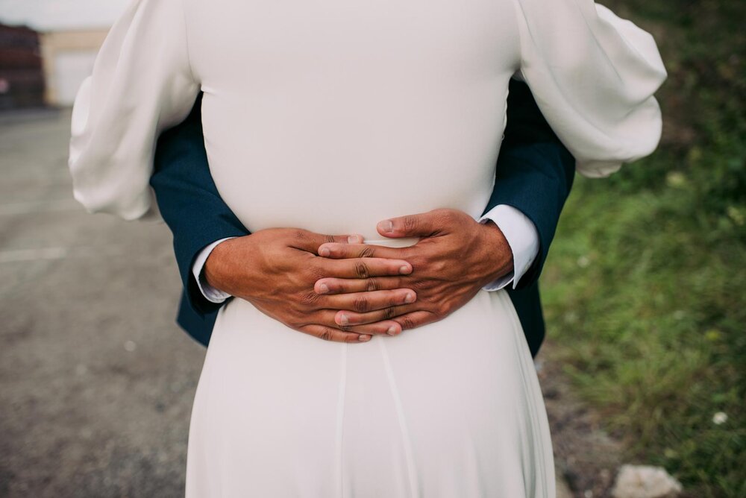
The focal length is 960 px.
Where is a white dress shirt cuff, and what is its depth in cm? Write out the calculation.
Location: (516, 241)
Edge pixels: (512, 206), (515, 288)
Size in pixels = √((515 − 512)² + (288 − 206)²) = 82 px
Physical size ≈ 7.5 cm
Depth = focal length × physical size ÷ size in pixels = 960 × 7.5 ÷ 82 = 87.8 cm
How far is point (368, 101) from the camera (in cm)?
77.2
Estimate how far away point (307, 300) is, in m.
0.805
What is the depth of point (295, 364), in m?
0.818
